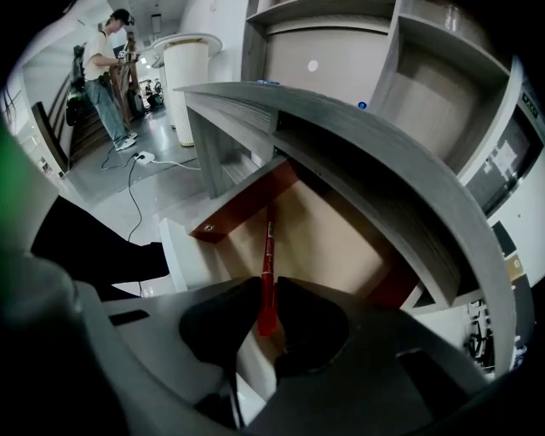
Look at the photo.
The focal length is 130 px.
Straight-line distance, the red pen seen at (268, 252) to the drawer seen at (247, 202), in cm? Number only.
6.4
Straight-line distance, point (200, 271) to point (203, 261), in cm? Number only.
1.6
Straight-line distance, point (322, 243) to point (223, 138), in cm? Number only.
75.6
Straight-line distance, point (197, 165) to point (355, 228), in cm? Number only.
92.7
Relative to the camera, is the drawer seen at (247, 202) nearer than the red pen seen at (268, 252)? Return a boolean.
false
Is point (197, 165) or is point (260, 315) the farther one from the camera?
point (197, 165)
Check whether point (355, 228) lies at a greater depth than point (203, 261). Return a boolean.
true
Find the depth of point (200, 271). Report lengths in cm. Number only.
10.5
